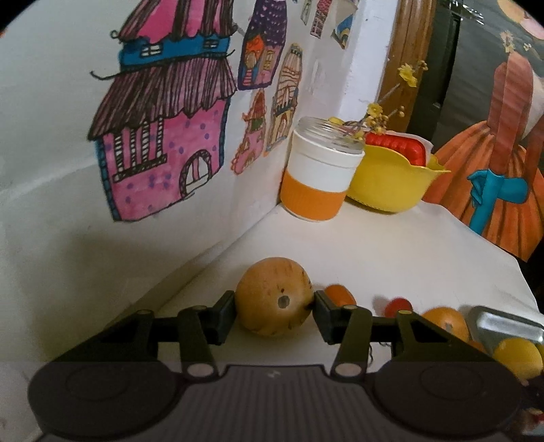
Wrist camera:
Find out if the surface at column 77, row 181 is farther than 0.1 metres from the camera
no
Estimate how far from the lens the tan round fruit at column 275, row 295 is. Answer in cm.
13.7
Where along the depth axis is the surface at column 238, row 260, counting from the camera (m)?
0.209
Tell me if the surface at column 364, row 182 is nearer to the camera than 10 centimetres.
no
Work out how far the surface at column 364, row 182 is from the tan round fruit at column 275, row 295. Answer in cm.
23.8
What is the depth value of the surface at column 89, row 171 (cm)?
7.2
